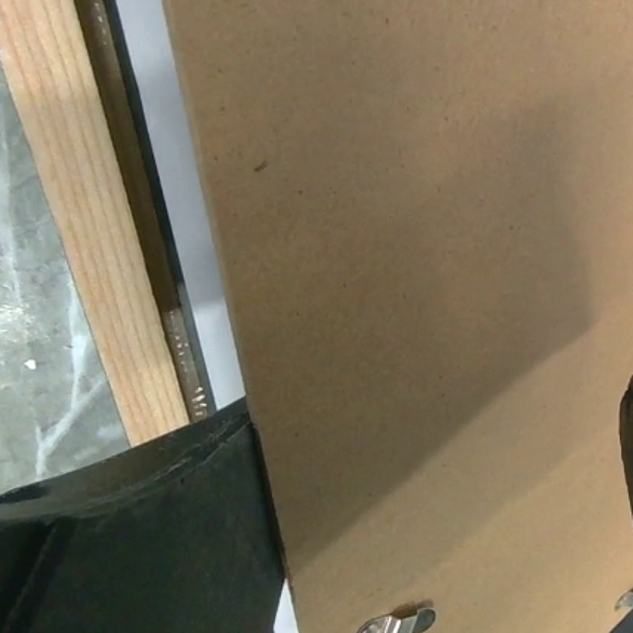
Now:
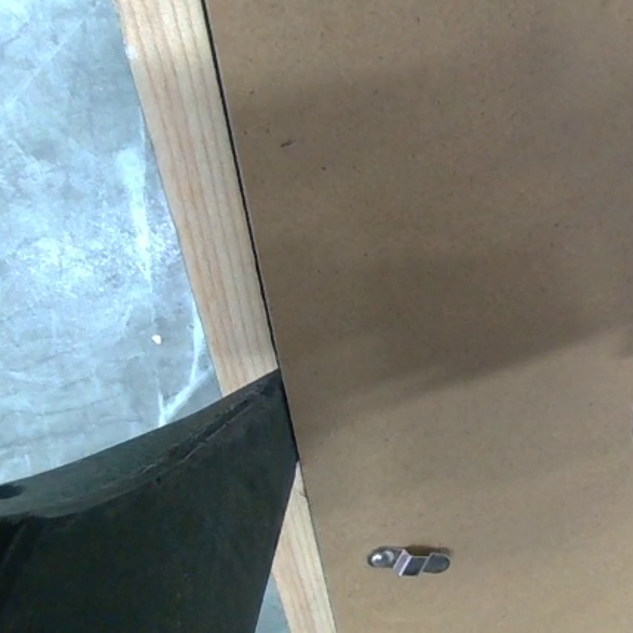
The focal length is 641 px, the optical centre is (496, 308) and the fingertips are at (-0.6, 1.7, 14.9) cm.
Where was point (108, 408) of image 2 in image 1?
out of view
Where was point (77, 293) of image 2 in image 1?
out of view
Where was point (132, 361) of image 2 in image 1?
[2, 392]
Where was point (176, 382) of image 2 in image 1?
[55, 410]
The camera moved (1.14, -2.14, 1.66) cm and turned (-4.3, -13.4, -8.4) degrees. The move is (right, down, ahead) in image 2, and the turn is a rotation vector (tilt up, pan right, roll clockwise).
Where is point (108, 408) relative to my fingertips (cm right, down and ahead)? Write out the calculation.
Match in image 1: out of view, so can't triangulate
Estimated depth ≈ 17.5 cm
Right of the camera = (x − centre x) × depth ÷ focal length = (108 − 496) × 17.5 ÷ 641 = -10.6 cm
Down from the camera = (y − centre y) × depth ÷ focal length = (408 − 308) × 17.5 ÷ 641 = 2.7 cm
From the fingertips = (right, down, depth) − fingertips = (-10.6, 2.7, 17.5) − (-0.6, 1.7, 14.9) = (-10.0, 1.0, 2.6) cm
Would the fingertips close on that exact spot? no
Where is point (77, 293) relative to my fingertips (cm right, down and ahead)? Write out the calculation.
Match in image 1: out of view, so can't triangulate
Estimated depth ≈ 15.6 cm
Right of the camera = (x − centre x) × depth ÷ focal length = (77 − 496) × 15.6 ÷ 641 = -10.2 cm
Down from the camera = (y − centre y) × depth ÷ focal length = (293 − 308) × 15.6 ÷ 641 = -0.4 cm
From the fingertips = (right, down, depth) − fingertips = (-10.2, -0.4, 15.6) − (-0.6, 1.7, 14.9) = (-9.6, -2.1, 0.7) cm
Would the fingertips close on that exact spot? no
